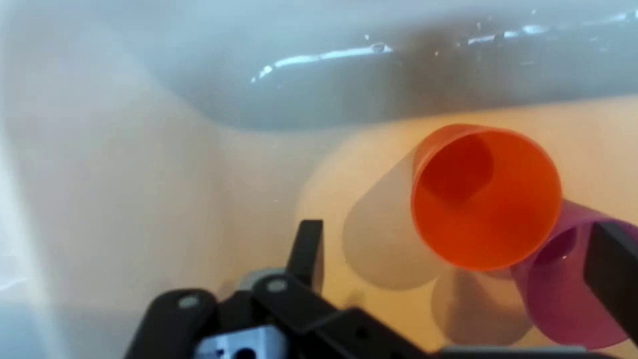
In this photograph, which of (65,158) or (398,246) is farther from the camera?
(398,246)

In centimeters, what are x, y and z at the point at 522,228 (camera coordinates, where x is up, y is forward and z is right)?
(-2.6, 25.0, 10.7)

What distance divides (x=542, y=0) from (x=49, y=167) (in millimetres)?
266

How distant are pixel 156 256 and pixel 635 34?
0.294 meters

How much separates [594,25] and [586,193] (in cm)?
10.4

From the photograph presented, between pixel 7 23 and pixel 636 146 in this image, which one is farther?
pixel 636 146

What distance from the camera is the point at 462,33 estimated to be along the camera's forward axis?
11.46 inches

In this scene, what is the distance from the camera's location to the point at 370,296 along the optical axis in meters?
0.343

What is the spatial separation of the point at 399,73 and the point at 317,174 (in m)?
0.084

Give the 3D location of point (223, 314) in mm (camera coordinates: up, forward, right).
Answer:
(-31, 114, -22)

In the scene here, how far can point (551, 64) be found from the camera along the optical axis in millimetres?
288

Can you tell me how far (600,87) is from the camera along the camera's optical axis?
287 mm

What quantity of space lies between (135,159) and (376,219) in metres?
0.158

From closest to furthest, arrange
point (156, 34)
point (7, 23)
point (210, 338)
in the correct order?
point (210, 338), point (7, 23), point (156, 34)

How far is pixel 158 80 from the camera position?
258 mm

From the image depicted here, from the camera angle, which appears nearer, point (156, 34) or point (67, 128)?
point (67, 128)

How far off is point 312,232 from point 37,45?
117 mm

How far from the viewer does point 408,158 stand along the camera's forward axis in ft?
1.037

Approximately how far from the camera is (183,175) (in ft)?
0.919

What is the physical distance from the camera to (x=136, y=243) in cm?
23.2

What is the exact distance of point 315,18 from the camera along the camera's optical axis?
0.299 meters

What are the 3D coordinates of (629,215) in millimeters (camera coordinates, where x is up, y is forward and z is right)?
(-23, 303, 202)

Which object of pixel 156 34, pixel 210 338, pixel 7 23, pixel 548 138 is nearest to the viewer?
pixel 210 338
